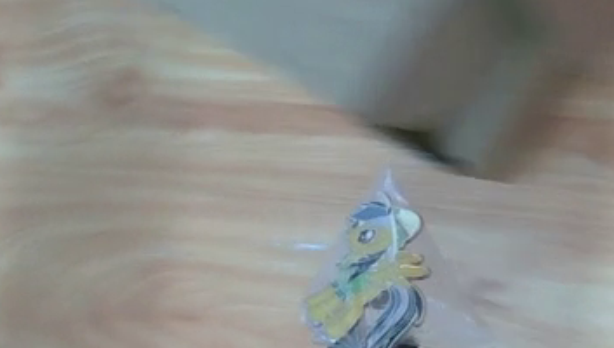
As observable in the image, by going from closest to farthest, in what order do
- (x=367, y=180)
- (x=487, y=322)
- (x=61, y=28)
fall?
(x=487, y=322), (x=367, y=180), (x=61, y=28)

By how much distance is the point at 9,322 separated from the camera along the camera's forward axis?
389mm

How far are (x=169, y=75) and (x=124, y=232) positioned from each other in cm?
7.6

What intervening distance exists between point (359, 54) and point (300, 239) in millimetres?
167

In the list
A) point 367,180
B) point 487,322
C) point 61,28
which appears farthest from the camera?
point 61,28

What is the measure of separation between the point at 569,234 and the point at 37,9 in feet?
0.928

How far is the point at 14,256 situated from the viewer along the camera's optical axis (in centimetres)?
39.1

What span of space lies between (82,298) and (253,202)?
106 millimetres

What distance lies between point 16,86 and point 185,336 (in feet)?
0.525

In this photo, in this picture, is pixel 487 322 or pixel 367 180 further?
pixel 367 180

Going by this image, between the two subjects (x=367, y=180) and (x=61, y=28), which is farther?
(x=61, y=28)

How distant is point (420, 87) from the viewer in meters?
0.180

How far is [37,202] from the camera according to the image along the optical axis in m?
0.387

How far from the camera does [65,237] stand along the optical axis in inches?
14.84

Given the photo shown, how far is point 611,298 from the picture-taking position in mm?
260

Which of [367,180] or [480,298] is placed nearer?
[480,298]

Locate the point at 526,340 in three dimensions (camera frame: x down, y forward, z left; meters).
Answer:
(0.063, 0.272, -0.083)

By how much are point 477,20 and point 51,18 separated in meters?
0.269

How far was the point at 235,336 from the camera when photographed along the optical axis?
32.9cm

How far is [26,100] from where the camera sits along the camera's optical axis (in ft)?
1.298

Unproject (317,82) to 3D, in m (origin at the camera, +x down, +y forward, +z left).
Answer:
(-0.019, 0.163, -0.003)

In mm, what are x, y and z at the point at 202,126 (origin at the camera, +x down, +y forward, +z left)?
(-20, 347, 46)

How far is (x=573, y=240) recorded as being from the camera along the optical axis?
26.9 centimetres
